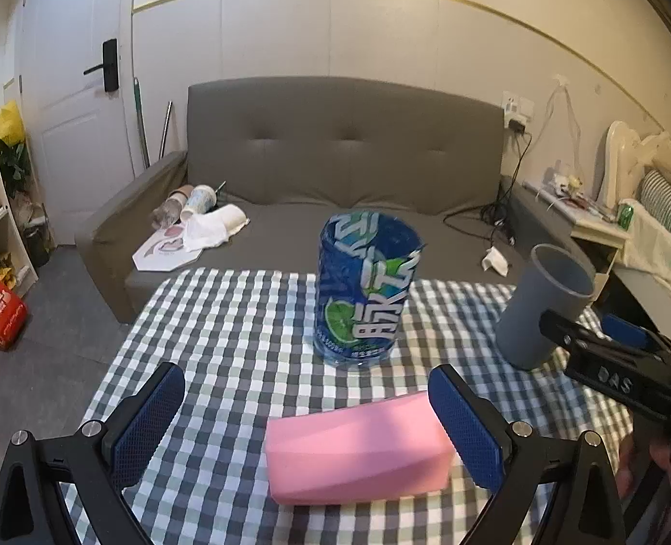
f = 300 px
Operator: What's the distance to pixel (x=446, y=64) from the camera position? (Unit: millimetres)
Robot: about 853 mm
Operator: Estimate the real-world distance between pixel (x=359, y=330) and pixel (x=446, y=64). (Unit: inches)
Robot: about 44.0 in
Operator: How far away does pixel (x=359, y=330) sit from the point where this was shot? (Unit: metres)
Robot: about 0.202 m
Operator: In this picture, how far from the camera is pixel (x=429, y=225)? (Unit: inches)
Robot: about 36.9 in
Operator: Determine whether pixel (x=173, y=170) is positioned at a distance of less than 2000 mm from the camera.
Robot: yes
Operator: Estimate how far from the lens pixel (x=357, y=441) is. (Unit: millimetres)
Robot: about 132 mm
